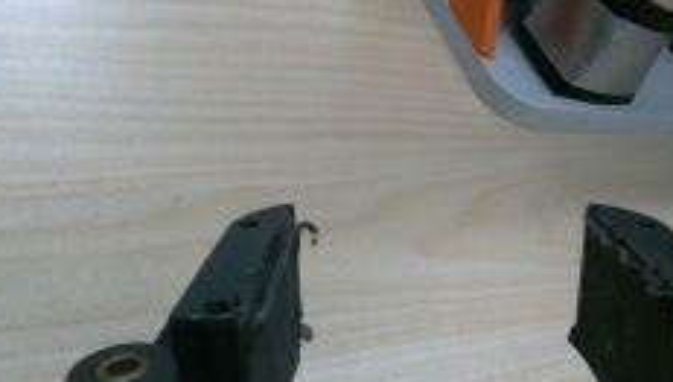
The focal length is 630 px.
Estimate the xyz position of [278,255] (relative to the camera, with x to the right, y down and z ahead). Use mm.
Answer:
(-8, 9, 88)

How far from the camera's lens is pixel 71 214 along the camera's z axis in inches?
6.54

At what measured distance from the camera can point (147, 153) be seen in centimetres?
18.9

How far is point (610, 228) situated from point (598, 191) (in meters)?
0.188

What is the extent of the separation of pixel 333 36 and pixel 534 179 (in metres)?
0.103

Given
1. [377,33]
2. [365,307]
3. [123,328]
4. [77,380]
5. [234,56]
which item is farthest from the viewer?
[377,33]

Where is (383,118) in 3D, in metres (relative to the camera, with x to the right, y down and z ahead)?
(0.018, -0.028, 0.242)

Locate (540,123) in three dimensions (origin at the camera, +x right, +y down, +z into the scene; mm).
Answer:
(91, -30, 274)

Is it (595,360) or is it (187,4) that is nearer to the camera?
(595,360)

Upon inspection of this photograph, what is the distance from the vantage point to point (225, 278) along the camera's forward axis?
0.079 meters

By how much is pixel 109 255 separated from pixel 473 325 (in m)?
0.105

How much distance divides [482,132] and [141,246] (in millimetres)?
150

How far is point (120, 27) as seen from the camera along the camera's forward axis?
0.222m

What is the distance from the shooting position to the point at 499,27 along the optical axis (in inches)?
12.01

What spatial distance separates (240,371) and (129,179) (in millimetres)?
121

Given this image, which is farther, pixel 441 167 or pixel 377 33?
pixel 377 33

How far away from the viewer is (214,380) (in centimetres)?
7.1

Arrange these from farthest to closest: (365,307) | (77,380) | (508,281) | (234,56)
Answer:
(234,56)
(508,281)
(365,307)
(77,380)

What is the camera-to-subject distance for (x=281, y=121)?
0.220 m

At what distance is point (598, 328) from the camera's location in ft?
0.305

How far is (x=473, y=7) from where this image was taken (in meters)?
0.280

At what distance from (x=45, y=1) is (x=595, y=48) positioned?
21.3 centimetres

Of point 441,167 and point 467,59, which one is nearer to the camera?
point 441,167
